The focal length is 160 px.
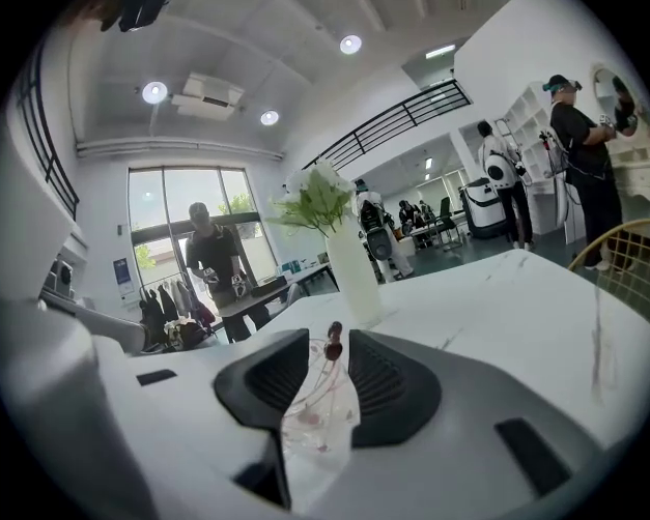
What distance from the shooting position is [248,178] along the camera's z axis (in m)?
4.41

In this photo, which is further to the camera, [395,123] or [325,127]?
[325,127]

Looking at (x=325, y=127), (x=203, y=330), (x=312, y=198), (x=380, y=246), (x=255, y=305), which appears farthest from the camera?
(x=325, y=127)

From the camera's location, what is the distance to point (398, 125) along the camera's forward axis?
111.16 inches

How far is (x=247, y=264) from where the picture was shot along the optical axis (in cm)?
415.0

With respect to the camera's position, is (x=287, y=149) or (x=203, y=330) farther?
(x=287, y=149)

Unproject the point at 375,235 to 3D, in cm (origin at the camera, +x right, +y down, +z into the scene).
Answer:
(66.4, -31.8, 197.4)

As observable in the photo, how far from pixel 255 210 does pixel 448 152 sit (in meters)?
6.07

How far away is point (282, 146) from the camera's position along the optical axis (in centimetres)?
484.0

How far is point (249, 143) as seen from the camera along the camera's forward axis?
418.7cm

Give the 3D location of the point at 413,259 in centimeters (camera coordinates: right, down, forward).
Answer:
(179.7, -0.4, 294.2)

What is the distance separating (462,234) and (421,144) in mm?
2186

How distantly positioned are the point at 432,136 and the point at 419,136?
11.69 inches

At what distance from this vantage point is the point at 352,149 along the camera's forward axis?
366.4cm

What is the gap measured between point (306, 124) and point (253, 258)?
4.56 metres

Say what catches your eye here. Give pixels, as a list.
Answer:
- cup [319,408]
- dark red knob [333,336]

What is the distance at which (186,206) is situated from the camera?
121.16 inches

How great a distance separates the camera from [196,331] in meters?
2.62
